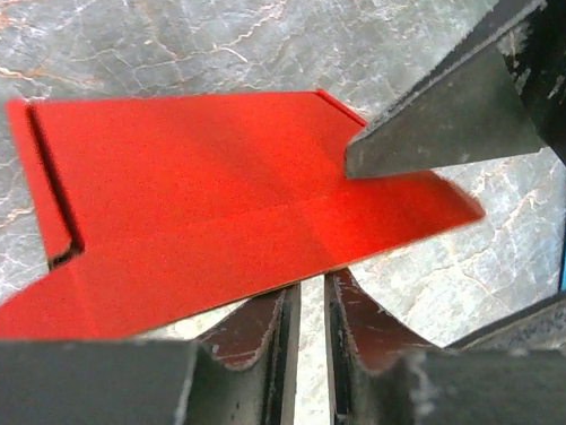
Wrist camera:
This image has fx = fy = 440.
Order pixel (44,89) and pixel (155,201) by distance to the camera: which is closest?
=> pixel (155,201)
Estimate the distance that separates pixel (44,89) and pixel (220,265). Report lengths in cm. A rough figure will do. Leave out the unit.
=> 11
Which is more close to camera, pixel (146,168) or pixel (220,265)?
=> pixel (220,265)
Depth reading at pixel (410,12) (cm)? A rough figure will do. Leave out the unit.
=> 27
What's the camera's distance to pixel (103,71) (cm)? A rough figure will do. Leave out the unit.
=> 18
